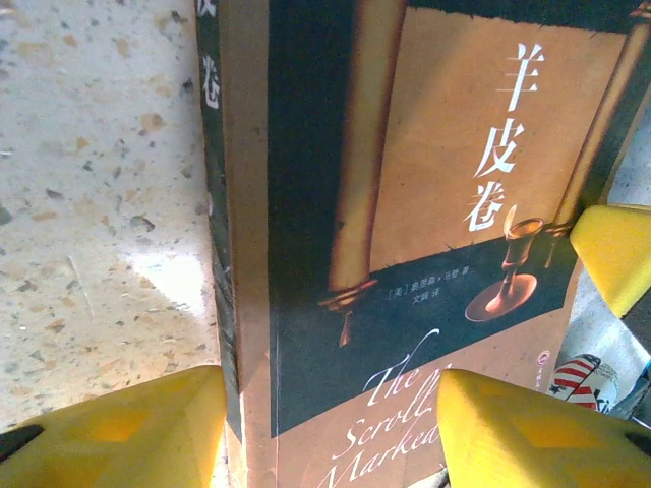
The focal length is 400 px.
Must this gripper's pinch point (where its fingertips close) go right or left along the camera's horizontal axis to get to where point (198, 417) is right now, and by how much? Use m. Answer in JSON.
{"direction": "left", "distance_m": 0.026}

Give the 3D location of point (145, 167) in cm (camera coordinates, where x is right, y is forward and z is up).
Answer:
(-3.3, 7.3, 1.4)

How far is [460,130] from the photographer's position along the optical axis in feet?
0.30

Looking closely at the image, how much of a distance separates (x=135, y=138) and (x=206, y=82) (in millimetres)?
16

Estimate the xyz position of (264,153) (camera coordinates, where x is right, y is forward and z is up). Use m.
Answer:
(-0.011, 0.070, 0.016)

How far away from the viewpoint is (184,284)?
0.09 metres

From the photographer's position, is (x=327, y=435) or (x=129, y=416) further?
(x=327, y=435)

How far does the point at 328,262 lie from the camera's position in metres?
0.09

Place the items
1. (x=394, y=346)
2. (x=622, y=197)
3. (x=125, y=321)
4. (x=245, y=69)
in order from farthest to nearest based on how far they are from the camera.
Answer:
(x=622, y=197)
(x=394, y=346)
(x=125, y=321)
(x=245, y=69)

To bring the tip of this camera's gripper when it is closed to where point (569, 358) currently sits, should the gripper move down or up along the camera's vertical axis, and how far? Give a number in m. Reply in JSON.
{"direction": "down", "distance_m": 0.044}

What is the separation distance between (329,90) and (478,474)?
73mm

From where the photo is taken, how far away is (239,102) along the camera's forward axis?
0.210 ft

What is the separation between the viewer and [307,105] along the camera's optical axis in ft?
0.23

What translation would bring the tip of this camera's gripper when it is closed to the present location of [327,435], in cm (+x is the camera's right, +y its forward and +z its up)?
(-0.1, 2.5, -2.3)

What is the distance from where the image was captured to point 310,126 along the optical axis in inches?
2.84

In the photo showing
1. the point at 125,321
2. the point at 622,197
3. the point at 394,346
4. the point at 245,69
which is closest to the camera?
the point at 245,69

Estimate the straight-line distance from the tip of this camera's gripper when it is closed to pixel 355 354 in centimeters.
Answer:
1.8

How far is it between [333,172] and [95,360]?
6.4 centimetres

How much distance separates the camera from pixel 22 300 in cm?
7.1

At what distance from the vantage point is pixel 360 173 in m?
0.08

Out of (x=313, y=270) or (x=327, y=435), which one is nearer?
(x=313, y=270)

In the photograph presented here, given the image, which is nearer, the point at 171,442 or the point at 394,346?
the point at 171,442

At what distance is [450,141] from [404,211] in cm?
2.0

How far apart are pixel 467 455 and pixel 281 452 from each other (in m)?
0.06

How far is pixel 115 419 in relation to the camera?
0.07m

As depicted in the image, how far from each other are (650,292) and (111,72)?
0.15m

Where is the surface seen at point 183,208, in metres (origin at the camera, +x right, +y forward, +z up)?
(-0.029, 0.080, 0.007)
